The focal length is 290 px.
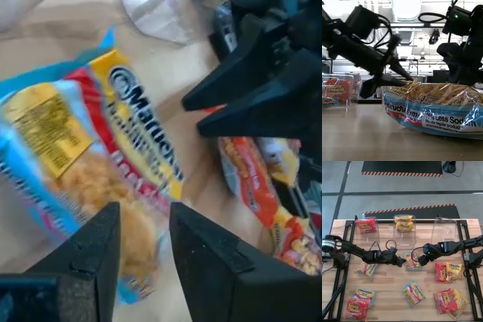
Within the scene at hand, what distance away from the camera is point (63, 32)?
197 mm

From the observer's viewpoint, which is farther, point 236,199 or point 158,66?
point 236,199

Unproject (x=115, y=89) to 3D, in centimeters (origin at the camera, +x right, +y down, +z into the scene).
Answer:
(-2.7, -4.3, 17.2)

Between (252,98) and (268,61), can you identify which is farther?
(268,61)

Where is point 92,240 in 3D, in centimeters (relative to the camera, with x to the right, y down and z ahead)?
(-1.8, 2.0, 7.2)

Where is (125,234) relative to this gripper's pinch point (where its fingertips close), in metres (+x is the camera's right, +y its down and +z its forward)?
(-0.012, 0.015, 0.029)

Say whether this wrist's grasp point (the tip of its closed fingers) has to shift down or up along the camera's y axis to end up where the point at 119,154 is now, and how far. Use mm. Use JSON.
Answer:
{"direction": "up", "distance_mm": 24}

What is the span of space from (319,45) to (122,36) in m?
0.155

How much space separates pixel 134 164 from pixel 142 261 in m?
0.053

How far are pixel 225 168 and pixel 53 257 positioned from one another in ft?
0.938

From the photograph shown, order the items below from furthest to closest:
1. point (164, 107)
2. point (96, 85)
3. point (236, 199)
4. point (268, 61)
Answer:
1. point (236, 199)
2. point (164, 107)
3. point (268, 61)
4. point (96, 85)

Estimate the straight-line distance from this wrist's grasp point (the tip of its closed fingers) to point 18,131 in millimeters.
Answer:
61

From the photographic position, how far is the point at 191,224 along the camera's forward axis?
0.087m

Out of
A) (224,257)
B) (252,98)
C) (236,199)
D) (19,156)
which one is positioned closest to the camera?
(224,257)

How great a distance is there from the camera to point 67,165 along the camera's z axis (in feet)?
0.408

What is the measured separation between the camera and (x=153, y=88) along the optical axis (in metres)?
0.281

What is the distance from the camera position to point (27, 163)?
0.361 feet

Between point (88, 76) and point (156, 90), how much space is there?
0.135m

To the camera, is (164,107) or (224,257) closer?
(224,257)

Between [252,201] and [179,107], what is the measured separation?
126mm

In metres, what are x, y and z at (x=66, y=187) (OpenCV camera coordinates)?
(-0.041, 0.011, 0.120)

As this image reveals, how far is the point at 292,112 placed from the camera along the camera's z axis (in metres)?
0.189

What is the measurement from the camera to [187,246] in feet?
0.283

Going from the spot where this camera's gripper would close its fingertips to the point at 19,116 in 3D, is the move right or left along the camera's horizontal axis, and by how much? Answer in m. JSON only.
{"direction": "left", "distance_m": 0.053}

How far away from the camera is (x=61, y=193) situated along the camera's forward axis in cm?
11.8

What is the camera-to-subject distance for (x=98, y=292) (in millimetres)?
59

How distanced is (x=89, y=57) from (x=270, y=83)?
11.1cm
